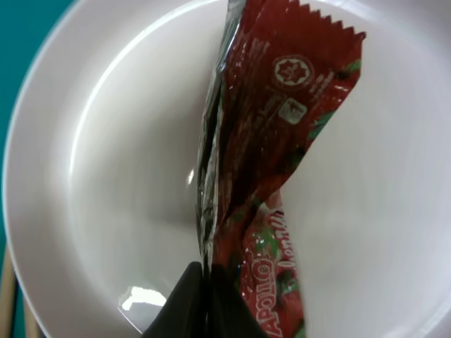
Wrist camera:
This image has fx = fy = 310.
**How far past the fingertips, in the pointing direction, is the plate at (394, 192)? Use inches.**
1.0 in

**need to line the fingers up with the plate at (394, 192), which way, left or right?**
right

